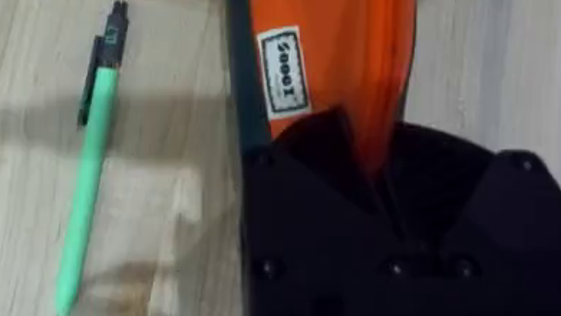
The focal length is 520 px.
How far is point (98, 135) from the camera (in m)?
0.24
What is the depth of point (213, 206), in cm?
25.1
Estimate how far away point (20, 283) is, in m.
0.24
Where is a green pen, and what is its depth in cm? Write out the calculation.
Location: (95, 115)
Endpoints: (60, 315), (115, 1)
Span in the image = √((115 − 60)² + (315 − 1)²) = 319 px
True span ≈ 14.7 cm
Distance = focal length × true span ÷ span in the image = 520 × 14.7 ÷ 319 = 24.0 cm
